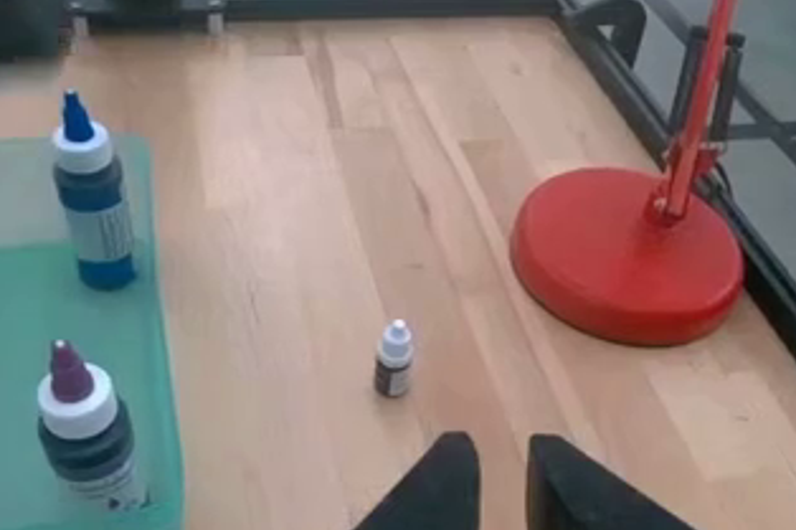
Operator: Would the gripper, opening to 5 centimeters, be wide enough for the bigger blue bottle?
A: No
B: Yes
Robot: B
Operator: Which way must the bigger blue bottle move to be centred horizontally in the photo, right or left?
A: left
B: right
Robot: B
